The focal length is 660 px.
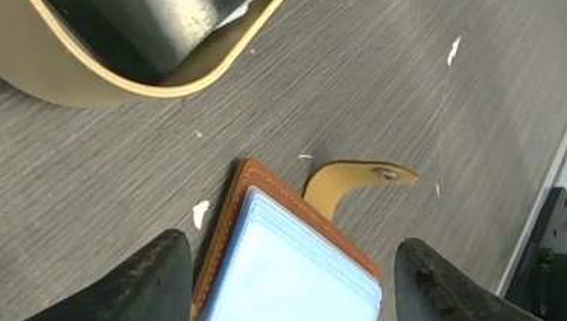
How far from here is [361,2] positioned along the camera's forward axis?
0.319m

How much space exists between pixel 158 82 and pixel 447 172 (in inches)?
9.83

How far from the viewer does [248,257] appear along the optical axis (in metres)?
0.228

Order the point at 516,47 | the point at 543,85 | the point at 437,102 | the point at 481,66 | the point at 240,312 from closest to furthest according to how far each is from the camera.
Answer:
the point at 240,312 < the point at 437,102 < the point at 481,66 < the point at 516,47 < the point at 543,85

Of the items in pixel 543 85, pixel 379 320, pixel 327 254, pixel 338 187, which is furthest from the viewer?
pixel 543 85

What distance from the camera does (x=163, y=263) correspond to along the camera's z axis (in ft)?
0.388

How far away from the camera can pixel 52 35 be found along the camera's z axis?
137 mm

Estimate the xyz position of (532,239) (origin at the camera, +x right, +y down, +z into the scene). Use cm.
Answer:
(18.5, 5.9, 48.1)

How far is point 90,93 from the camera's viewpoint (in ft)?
0.505

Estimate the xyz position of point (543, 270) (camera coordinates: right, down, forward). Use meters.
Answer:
(0.184, 0.077, 0.457)

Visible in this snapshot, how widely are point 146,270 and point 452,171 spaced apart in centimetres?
30.1

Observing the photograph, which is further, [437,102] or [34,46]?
[437,102]

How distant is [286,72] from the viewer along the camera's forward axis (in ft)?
0.886

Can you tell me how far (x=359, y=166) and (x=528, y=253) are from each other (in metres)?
0.256

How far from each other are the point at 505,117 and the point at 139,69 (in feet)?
1.163

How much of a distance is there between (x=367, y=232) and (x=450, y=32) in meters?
0.155

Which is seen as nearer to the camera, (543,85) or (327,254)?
(327,254)

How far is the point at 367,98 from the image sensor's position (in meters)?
0.317

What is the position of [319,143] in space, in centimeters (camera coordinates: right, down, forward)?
(1.6, -0.7, 28.5)

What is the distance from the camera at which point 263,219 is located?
0.768 ft

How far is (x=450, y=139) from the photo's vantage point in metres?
0.389

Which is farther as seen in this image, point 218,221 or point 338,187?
point 338,187
